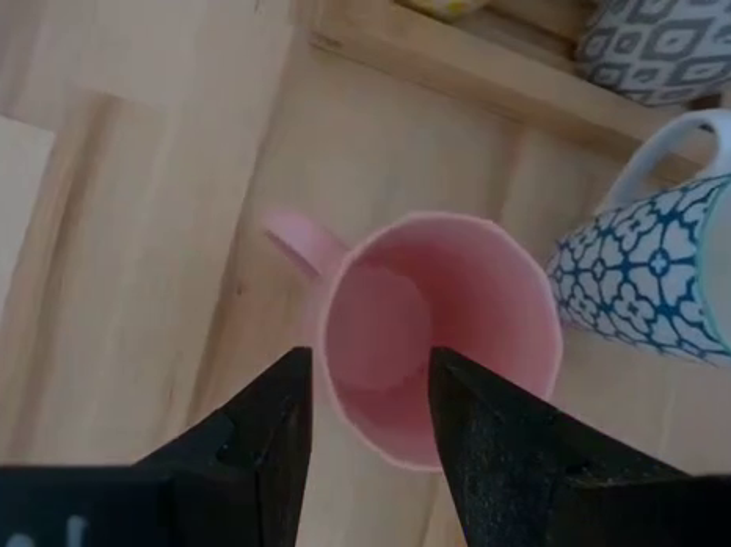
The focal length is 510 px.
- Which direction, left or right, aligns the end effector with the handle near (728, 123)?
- Confirmed: right.
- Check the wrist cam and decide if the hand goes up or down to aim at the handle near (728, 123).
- Looks like up.
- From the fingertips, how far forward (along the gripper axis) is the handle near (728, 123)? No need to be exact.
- Close to 12 centimeters.
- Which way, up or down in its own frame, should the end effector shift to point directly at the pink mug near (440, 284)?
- It's down.
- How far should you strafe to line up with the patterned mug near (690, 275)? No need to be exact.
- Roughly 12 centimeters to the right.
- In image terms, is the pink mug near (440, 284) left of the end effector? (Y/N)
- N
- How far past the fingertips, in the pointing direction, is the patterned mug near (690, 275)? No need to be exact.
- 8 centimeters in the pointing direction.
